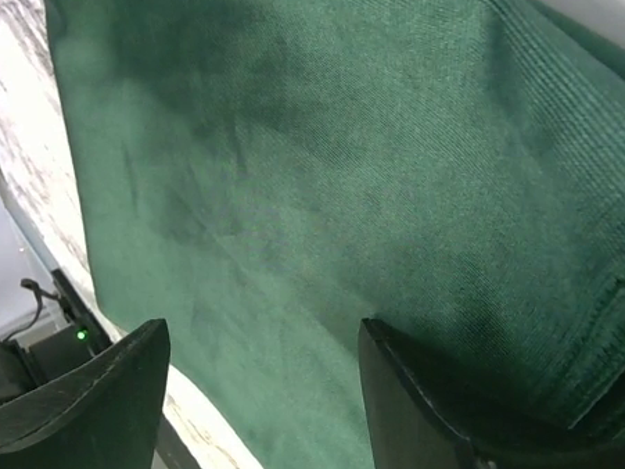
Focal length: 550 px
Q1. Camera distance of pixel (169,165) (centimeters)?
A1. Depth: 19.8 centimeters.

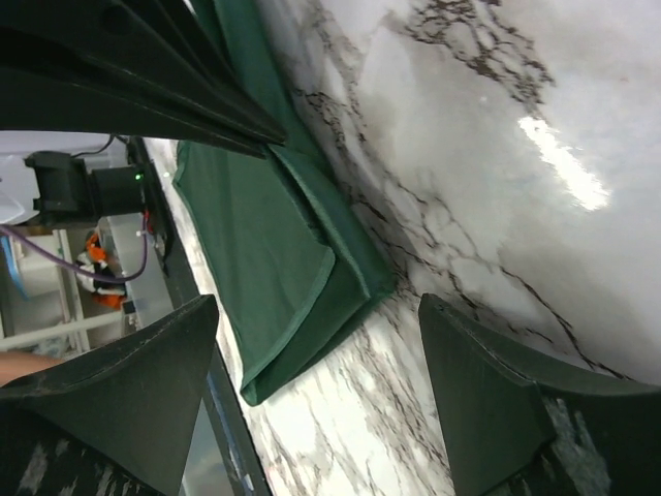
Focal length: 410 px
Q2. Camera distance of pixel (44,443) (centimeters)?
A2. Depth: 6.1 centimeters.

